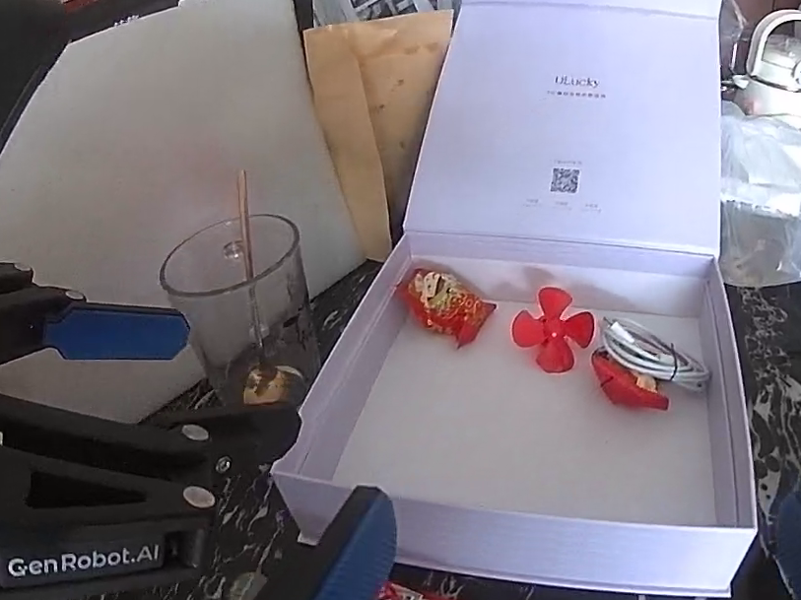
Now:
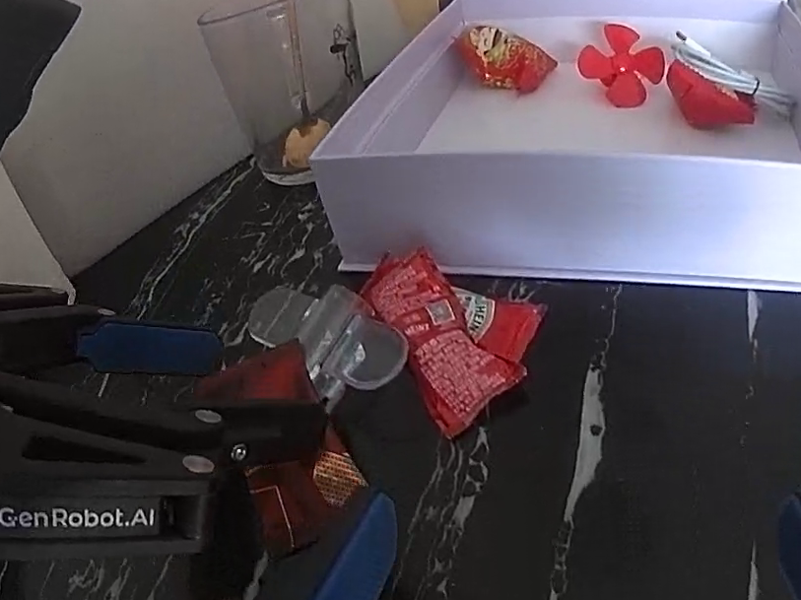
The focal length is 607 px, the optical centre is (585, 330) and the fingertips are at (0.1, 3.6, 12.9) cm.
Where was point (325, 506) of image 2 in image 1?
out of view
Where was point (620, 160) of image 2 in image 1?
[530, 519]
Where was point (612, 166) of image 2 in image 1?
[524, 522]
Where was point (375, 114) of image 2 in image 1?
[325, 395]
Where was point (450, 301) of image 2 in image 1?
out of view
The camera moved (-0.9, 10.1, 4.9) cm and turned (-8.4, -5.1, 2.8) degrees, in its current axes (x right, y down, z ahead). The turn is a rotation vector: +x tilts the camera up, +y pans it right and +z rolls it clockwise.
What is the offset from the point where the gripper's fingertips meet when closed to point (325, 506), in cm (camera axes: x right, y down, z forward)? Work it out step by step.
Same point in image 1: out of view, so can't triangulate
Estimated depth ≈ 17.4 cm
Right of the camera ≈ -8.2 cm
Down from the camera ≈ 5.6 cm
Offset = (right, down, depth) - fingertips = (-8.2, 5.6, 17.4) - (0.1, 3.6, 12.9) = (-8.3, 2.0, 4.5) cm
Between the fingers? no
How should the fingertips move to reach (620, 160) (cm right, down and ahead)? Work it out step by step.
Same point in image 1: (530, 519)
Lens distortion: small
Without the rotation = (530, 519) rotated by (8.4, 5.1, -2.8) degrees = (592, 426)
Parallax in y = 426 - 160 = 266 px
Pixels from centre = 426 - 330 = 96 px
Depth = (focal length × move down - pixels from centre × move ahead) / parallax = (607 × 10.1 - 96 × 4.9) / 266 = (6130.7 - 470.4) / 266 = 5660.3 / 266 = 21.3 cm
Right of the camera ≈ 1.3 cm
Down from the camera ≈ -6.2 cm
Offset = (right, down, depth) - fingertips = (1.3, -6.2, 21.3) - (0.1, 3.6, 12.9) = (1.2, -9.8, 8.4) cm
Between the fingers? no
